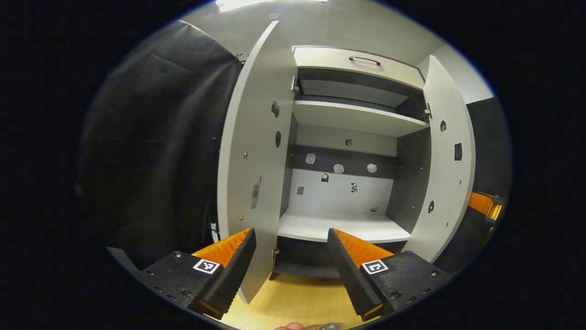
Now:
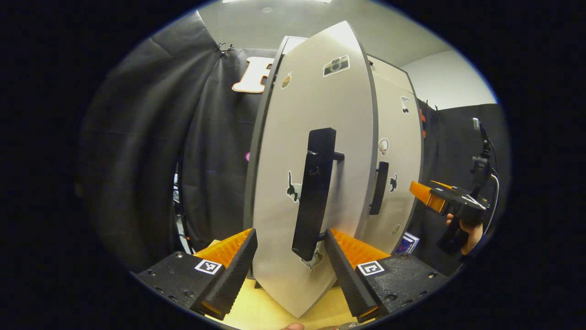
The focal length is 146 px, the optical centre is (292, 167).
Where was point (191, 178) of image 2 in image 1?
hidden
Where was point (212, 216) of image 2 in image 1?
hidden
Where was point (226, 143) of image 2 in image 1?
hidden
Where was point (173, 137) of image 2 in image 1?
[207, 144]
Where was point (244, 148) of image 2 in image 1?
hidden
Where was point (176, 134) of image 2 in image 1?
[209, 142]
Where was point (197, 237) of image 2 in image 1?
hidden
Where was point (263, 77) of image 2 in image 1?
hidden
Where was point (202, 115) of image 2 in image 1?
hidden
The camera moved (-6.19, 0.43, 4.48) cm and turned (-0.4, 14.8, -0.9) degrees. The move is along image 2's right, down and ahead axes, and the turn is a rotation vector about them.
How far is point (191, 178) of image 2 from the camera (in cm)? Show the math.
Match in image 1: hidden, so can't triangulate
Depth ≈ 58.3 cm
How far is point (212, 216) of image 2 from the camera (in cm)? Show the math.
Match in image 1: hidden, so can't triangulate
Depth ≈ 66.7 cm
